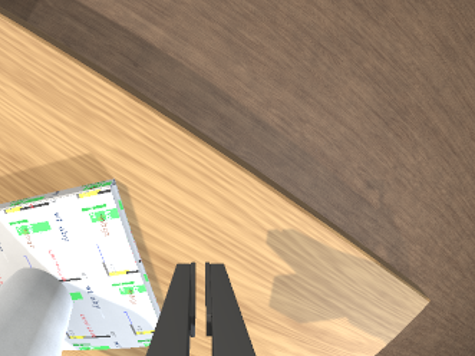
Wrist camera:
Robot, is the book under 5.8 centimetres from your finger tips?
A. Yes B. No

B

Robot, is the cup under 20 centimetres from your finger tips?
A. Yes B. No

A

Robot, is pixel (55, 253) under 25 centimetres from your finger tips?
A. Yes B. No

A

